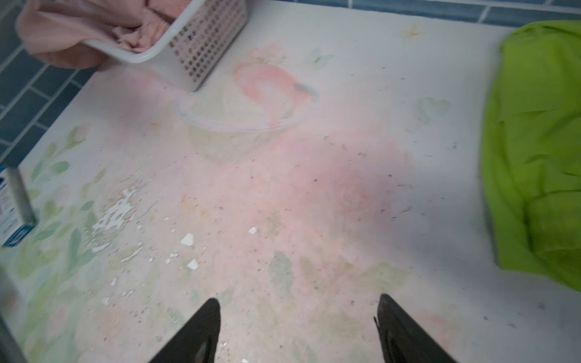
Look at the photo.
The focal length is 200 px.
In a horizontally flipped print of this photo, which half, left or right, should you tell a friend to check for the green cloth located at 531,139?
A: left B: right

A

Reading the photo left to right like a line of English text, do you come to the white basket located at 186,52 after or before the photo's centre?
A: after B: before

B

